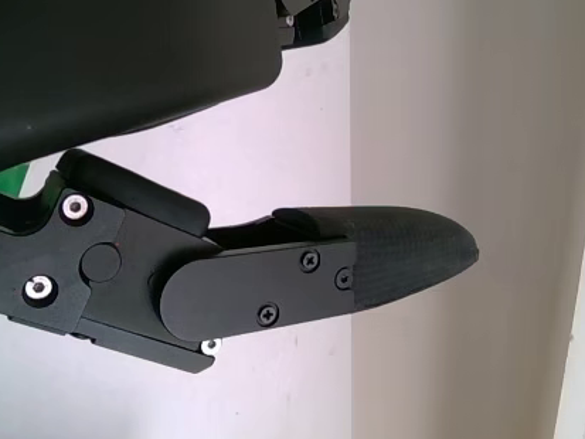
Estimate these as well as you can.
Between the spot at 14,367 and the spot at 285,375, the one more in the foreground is the spot at 14,367.
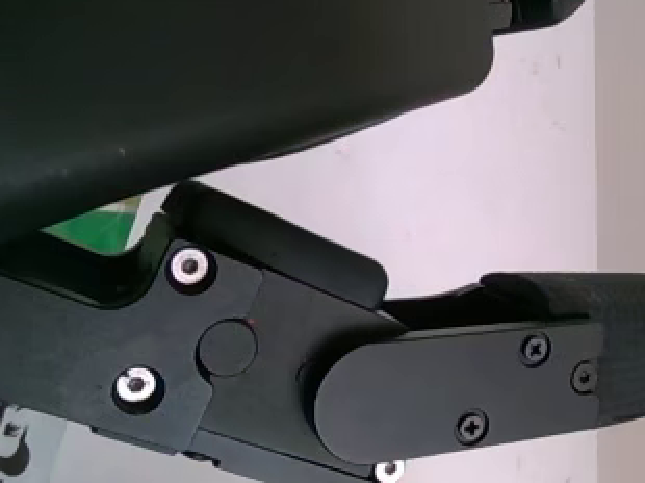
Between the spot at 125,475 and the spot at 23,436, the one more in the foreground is the spot at 23,436.
